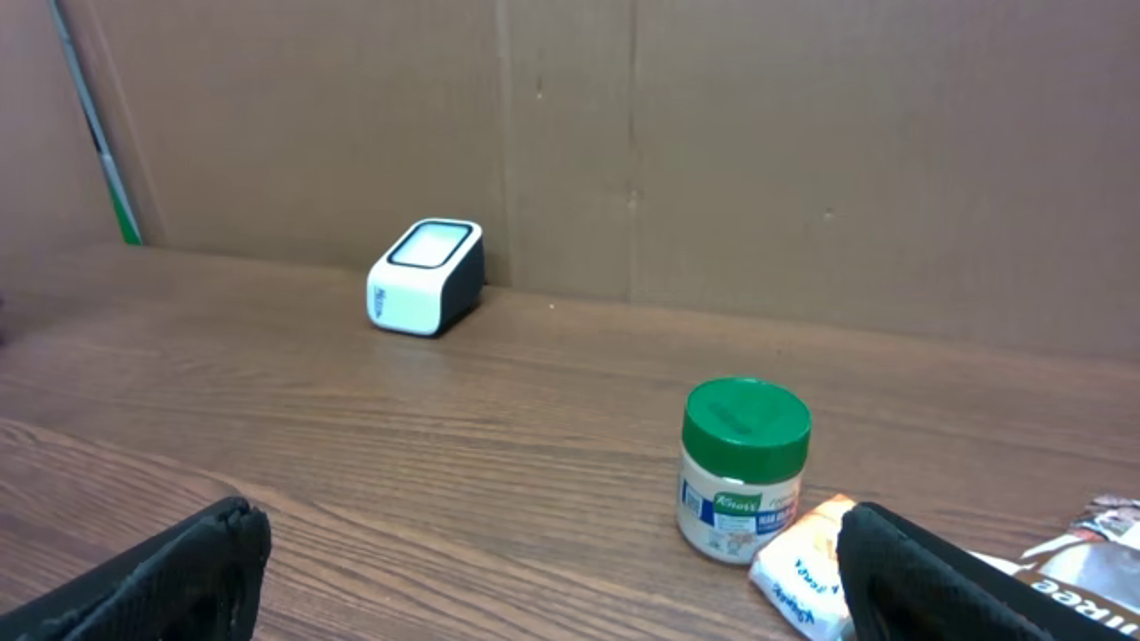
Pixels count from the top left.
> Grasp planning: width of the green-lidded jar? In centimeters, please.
5.9 centimeters.
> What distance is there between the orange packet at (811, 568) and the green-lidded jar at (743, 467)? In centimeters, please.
5.8 centimeters.
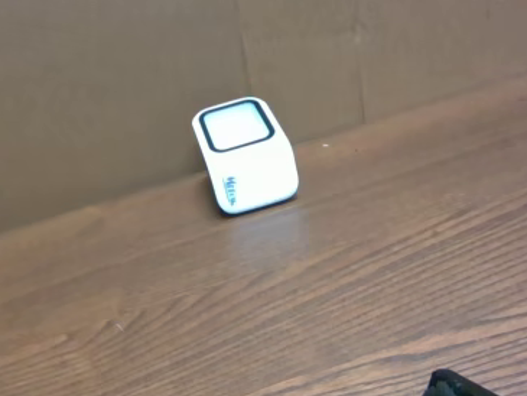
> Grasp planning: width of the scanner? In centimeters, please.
9.1 centimeters.
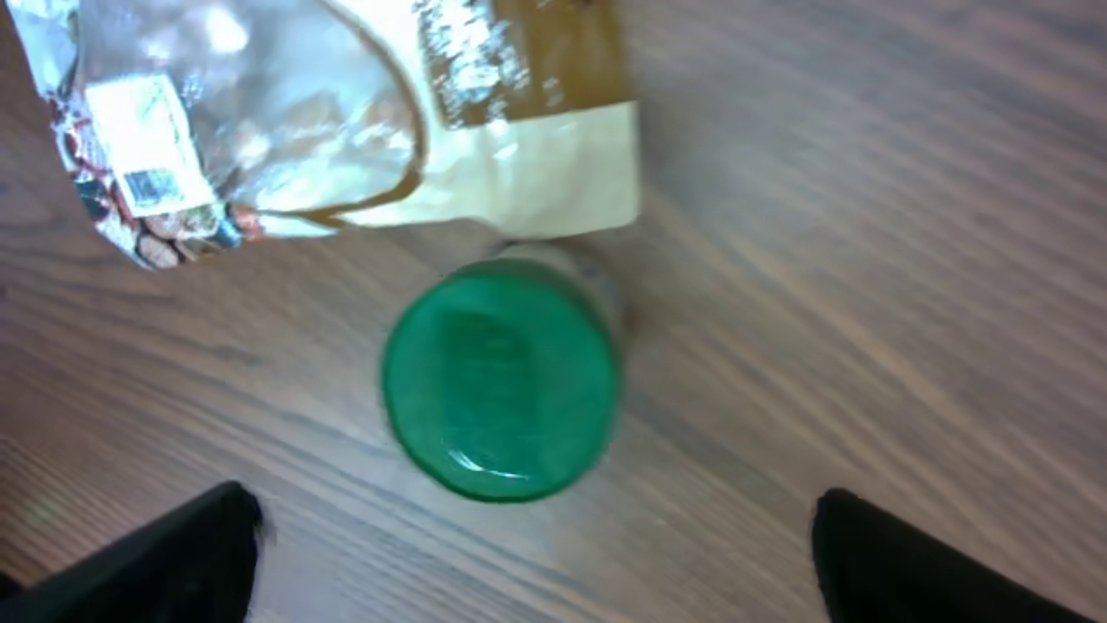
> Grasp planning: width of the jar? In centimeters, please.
6.6 centimeters.
